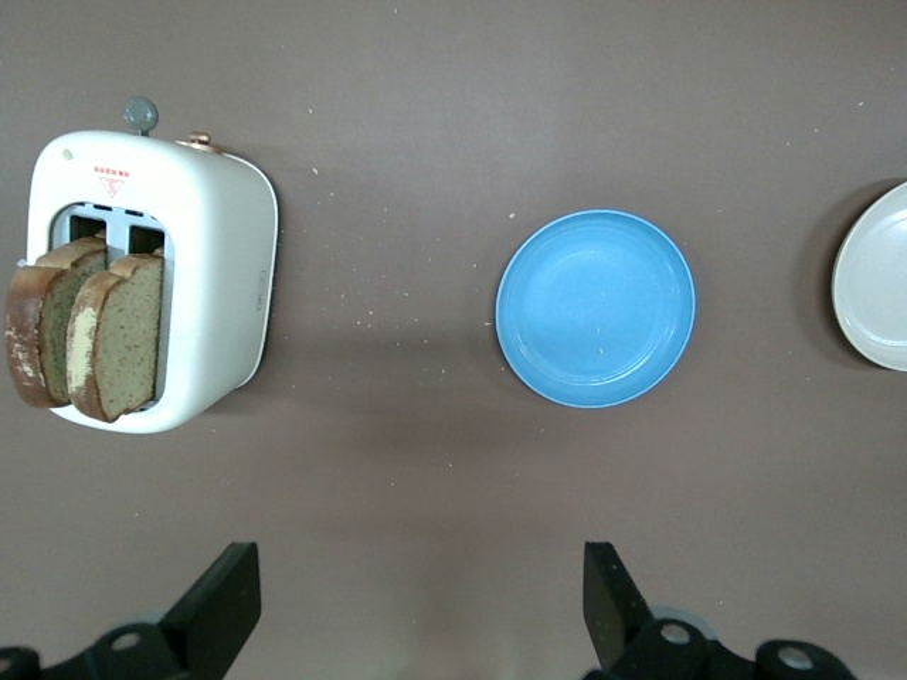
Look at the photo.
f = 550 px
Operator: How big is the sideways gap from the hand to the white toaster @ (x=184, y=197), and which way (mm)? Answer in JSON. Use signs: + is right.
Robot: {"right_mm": -182}
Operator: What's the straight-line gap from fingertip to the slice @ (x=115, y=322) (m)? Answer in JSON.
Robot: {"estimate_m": 0.290}
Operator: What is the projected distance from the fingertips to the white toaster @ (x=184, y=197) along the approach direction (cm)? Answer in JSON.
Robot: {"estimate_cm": 23.2}
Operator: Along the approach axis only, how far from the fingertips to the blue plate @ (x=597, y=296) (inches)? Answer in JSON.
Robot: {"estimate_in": 15.8}
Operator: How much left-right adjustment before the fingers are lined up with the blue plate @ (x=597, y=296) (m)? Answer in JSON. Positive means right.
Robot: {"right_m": 0.151}
